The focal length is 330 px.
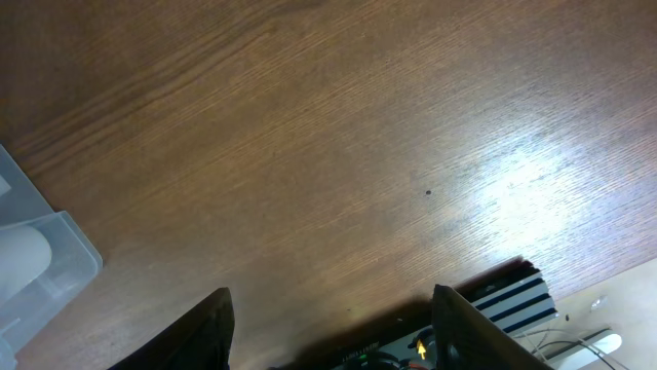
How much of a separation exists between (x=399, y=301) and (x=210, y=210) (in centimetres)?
22.3

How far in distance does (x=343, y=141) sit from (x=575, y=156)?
227 millimetres

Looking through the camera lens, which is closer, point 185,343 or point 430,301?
point 185,343

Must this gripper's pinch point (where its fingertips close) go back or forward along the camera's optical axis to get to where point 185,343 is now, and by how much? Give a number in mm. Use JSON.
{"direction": "back", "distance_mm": 29}

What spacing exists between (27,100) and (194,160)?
0.533 ft

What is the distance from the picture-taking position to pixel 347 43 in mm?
297

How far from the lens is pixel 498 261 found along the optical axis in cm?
35.0

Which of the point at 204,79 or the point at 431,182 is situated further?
the point at 431,182

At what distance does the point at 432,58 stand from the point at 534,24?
9.3 centimetres

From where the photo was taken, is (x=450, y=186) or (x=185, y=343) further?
(x=450, y=186)

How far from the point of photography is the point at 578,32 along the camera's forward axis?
11.56 inches

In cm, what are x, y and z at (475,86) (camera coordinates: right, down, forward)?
(13.8, -8.9, 30.6)

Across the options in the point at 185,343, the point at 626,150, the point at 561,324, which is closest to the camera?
the point at 185,343

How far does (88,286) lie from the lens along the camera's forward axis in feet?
1.169

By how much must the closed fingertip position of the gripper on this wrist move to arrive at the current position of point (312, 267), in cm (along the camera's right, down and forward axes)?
(-1.3, 5.4, 25.7)

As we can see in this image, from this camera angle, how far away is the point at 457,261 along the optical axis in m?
0.350

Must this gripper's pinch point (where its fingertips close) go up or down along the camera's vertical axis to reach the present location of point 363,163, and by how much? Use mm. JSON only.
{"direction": "up", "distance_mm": 54}

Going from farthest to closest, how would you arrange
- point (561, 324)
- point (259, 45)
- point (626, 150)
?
point (561, 324), point (626, 150), point (259, 45)

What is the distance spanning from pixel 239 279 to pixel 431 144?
0.789ft

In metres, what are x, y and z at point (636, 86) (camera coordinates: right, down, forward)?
(0.288, -0.089, 0.305)

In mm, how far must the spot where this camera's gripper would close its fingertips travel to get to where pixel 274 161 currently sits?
240

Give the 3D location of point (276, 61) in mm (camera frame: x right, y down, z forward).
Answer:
(-44, -111, 300)

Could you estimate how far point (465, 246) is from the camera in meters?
0.345

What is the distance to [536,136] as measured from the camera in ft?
1.038

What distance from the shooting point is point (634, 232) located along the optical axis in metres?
0.341

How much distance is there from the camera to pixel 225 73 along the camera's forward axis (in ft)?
0.994

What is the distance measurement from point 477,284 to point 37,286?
435mm
